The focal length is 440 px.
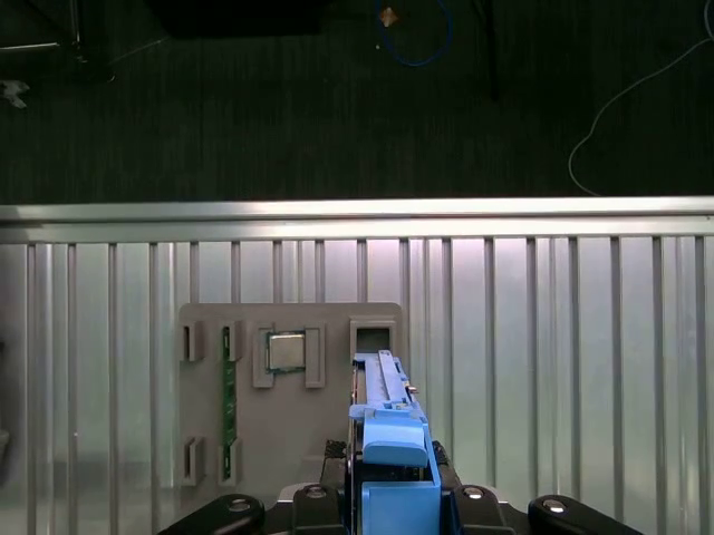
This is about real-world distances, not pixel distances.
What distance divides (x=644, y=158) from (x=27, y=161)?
1.769 m

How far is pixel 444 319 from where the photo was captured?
1.356 feet

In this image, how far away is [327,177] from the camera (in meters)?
1.248

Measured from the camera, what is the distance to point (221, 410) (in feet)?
1.327

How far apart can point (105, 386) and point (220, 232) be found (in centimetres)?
18.2

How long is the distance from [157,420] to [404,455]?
1.185 ft

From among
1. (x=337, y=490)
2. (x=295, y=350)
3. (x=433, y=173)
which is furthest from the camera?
(x=433, y=173)

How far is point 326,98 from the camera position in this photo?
4.094 feet

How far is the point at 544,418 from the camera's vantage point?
1.347 ft

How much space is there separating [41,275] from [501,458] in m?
0.467

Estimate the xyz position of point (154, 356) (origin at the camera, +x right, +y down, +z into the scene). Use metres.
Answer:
(-0.191, 0.079, 0.414)

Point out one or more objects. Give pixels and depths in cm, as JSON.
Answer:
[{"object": "chip", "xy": [287, 352], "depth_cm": 39.6}, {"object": "grey fixture plate", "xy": [291, 447], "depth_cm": 40.3}, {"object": "disk", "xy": [385, 428], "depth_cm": 13.6}]

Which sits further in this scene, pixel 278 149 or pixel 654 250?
pixel 278 149

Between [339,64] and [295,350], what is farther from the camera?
[339,64]

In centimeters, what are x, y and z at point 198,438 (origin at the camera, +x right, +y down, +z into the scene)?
(-14.5, 15.2, 40.1)

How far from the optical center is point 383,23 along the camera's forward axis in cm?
125.3

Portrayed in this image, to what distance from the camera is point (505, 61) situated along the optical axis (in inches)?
48.99

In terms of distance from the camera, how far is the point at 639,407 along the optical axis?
41.0 centimetres
